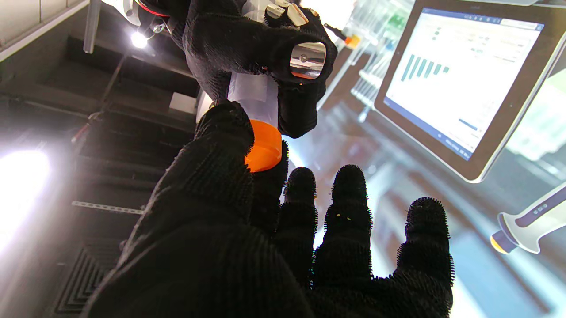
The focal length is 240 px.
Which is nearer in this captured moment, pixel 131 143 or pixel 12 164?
pixel 12 164

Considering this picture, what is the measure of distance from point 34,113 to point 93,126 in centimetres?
68.4

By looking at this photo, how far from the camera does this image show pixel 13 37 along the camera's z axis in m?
2.889

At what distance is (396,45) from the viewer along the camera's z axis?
0.788 metres

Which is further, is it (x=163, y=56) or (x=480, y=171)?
(x=163, y=56)

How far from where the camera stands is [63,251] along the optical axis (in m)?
1.954

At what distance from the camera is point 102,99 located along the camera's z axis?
3562mm

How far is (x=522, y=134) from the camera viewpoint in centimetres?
47.3

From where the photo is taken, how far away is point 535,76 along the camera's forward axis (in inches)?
18.94

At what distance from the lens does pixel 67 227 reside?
7.025 feet

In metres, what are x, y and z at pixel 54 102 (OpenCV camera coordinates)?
(-2.926, -0.723, 3.082)

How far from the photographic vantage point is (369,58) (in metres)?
0.866

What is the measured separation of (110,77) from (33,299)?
3734 mm

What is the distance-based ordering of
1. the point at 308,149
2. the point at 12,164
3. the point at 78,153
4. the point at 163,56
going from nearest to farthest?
the point at 308,149 < the point at 12,164 < the point at 78,153 < the point at 163,56

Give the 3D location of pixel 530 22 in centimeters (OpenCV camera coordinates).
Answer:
(54.2, -29.4, 50.9)

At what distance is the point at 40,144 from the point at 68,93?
3.021 feet

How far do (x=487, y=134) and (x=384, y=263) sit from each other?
15.98 inches

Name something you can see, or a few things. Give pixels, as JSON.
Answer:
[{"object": "clear tube", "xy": [254, 95]}, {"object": "orange cap", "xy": [265, 147]}]
